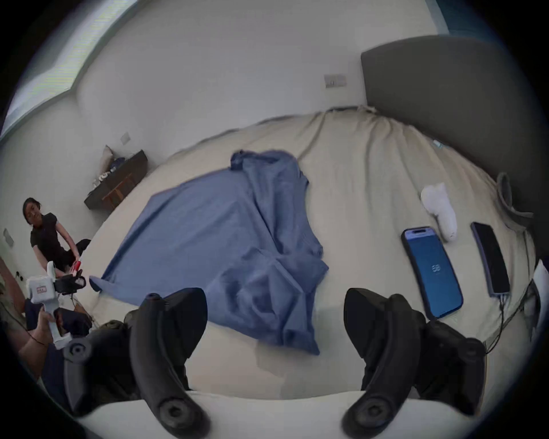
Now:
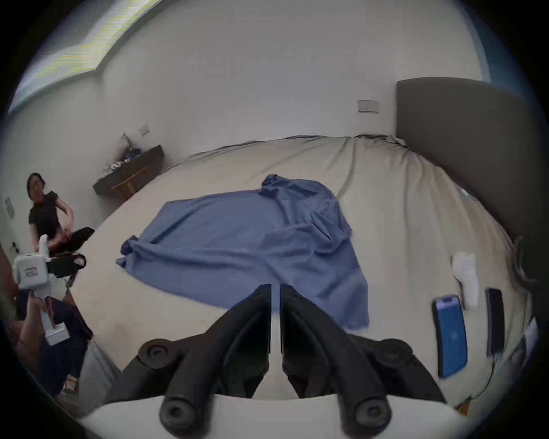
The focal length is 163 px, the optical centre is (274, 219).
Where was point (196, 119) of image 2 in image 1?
[172, 119]
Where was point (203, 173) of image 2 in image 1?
[183, 166]
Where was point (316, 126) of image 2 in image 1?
[287, 106]
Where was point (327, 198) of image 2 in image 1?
[288, 160]
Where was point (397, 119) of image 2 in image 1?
[367, 88]
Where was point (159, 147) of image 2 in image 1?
[142, 152]
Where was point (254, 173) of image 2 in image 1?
[227, 155]
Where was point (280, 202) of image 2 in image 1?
[246, 171]
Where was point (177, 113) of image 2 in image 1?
[154, 116]
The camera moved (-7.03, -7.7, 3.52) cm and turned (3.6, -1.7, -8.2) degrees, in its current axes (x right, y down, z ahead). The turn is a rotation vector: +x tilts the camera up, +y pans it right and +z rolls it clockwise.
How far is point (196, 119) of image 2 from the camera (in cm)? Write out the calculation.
Match in image 1: (172, 119)
Lens distortion: too large to triangulate
Depth ~ 119.9 cm
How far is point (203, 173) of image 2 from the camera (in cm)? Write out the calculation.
Match in image 1: (183, 166)
Lens distortion: too large to triangulate
Depth ~ 83.8 cm
